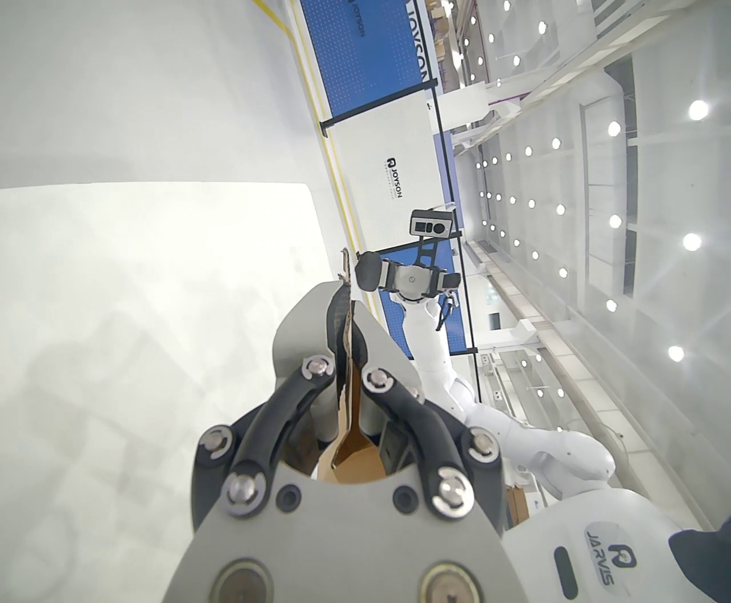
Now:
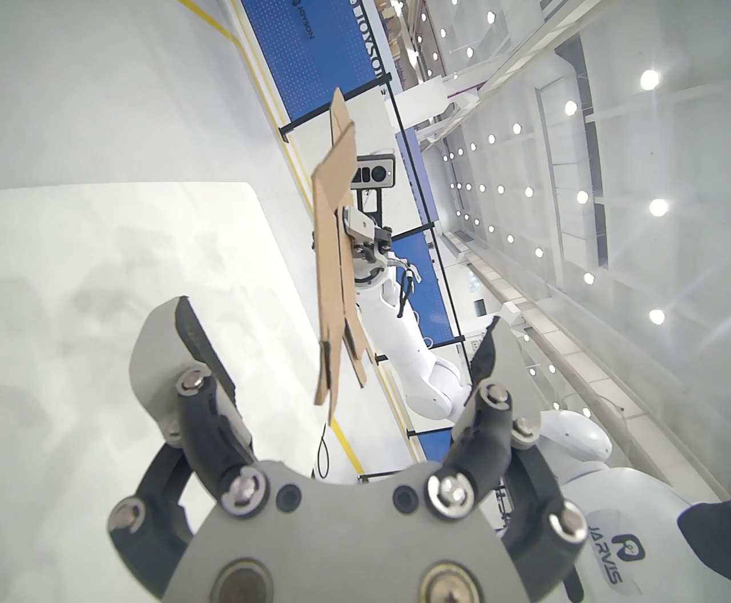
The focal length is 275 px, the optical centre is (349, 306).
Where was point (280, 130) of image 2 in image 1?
[320, 124]
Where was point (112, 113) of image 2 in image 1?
[172, 98]
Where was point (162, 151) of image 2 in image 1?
[214, 138]
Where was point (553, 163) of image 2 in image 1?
[589, 183]
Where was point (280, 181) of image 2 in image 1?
[315, 175]
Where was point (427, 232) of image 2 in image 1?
[453, 239]
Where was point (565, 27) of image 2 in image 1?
[618, 46]
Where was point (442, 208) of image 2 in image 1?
[469, 215]
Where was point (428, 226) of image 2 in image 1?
[456, 235]
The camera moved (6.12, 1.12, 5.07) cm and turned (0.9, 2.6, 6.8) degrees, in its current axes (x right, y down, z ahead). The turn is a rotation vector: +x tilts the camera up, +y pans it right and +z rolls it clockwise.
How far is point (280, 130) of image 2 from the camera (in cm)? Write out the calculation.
In image 1: (320, 124)
Lens distortion: small
Without the rotation = (320, 124) rotated by (-0.9, -2.6, -6.8) degrees = (287, 134)
Parallax in x = 287 - 280 = 7 px, too small to triangulate
Depth ≈ 275.4 cm
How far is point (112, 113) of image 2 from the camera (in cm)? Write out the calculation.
In image 1: (172, 98)
Lens distortion: too large to triangulate
Depth ≈ 98.8 cm
